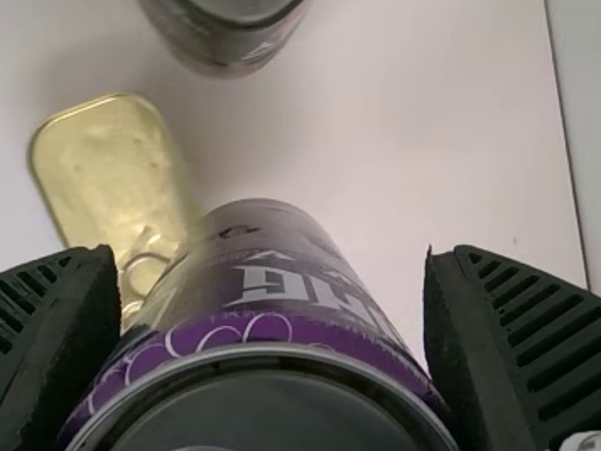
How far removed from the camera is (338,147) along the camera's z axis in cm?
32.1

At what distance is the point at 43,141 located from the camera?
257mm

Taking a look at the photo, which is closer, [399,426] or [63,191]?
[399,426]

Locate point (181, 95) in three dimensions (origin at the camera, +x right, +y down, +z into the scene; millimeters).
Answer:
(-55, -60, 310)

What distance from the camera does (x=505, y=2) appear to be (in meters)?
0.332

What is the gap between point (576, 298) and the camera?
95 millimetres

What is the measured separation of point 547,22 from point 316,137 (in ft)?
0.453

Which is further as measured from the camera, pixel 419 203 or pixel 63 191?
pixel 419 203

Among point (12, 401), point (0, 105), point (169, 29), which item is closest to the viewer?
point (12, 401)

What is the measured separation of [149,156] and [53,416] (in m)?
0.185

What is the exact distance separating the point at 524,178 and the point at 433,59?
0.249 ft

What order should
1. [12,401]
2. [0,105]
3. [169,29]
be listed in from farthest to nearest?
[0,105] > [169,29] > [12,401]

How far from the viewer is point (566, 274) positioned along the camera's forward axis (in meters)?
0.339

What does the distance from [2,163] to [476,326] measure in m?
0.264

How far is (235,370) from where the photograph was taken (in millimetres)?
85

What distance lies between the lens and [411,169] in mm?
326

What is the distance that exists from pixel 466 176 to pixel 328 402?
264 millimetres

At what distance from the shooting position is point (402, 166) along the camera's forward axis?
326 mm

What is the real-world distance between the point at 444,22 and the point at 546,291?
258mm

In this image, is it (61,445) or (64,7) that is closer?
(61,445)

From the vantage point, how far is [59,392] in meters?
0.089

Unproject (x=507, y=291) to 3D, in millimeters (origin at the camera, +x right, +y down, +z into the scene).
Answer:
(32, 10, 100)

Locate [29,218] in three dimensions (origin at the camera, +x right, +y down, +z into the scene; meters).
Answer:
(-0.122, -0.003, 0.302)
